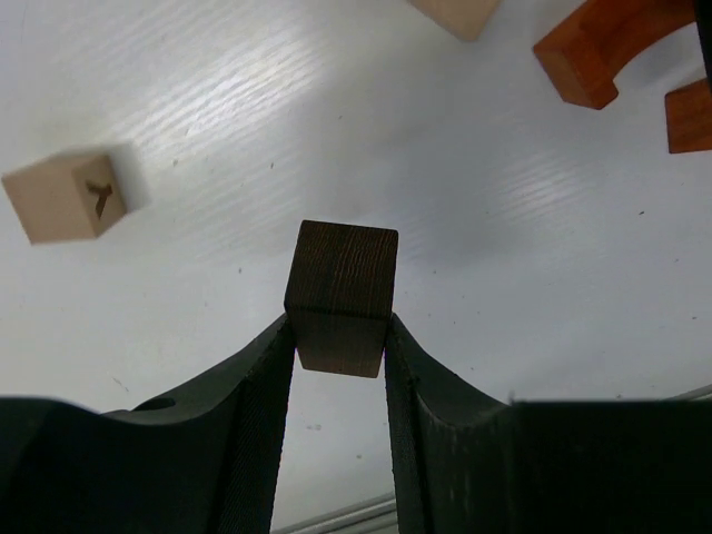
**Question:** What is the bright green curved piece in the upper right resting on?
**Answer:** It's reddish-brown, not green; it rests on the white surface.

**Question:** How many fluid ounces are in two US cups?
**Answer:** Two US cups contain 16 US fluid ounces.

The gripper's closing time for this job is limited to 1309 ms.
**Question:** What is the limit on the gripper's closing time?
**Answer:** 1309 ms

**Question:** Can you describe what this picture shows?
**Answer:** A black gripper holds a dark wooden block above a scuffed white surface, with pale wooden blocks and reddish-brown curved wooden pieces nearby.

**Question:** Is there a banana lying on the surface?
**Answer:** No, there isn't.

**Question:** Is the spot at (665, 320) located more distant from the camera compared to the dark brown block seen at (342, 283)? Return a boolean.
**Answer:** true

